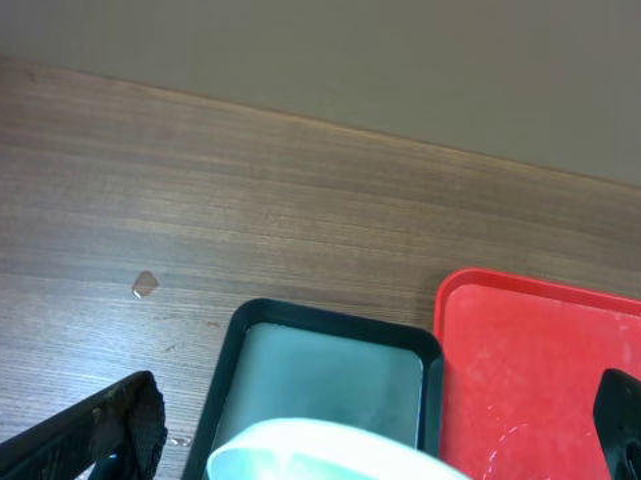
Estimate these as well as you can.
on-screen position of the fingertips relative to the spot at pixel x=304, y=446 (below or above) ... Above
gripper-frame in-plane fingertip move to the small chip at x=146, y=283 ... Left 8.7 inches and down 5.7 inches
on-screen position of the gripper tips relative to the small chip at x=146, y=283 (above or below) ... Below
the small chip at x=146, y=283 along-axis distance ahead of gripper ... 10.9 inches
